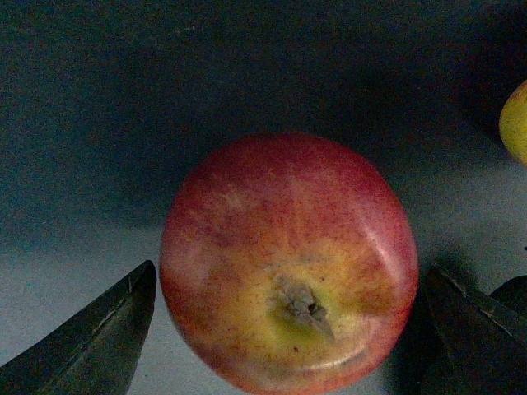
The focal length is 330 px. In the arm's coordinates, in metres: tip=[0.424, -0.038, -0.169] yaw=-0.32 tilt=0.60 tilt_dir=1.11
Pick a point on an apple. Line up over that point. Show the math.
Apple: at (287, 264)
Going straight down, the gripper lands at: (289, 275)
Offset right in the image ≈ -0.006 m
Offset up in the image ≈ 0.006 m
Image right, in the arm's axes = (cos(yaw), sin(yaw)) = (cos(-0.32), sin(-0.32)) = (0.949, -0.315)
Image up, in the arm's axes = (-sin(yaw), cos(yaw)) = (0.315, 0.949)
Move = offset right * image right + offset up * image up = -0.006 * (0.949, -0.315) + 0.006 * (0.315, 0.949) = (-0.004, 0.008) m
Goal = tip + move = (0.424, -0.038) + (-0.004, 0.008) = (0.420, -0.030) m
Length of the move = sqrt((-0.004)^2 + 0.008^2) = 0.009 m
Already lined up (within 0.02 m)? 0.009 < 0.02, so yes
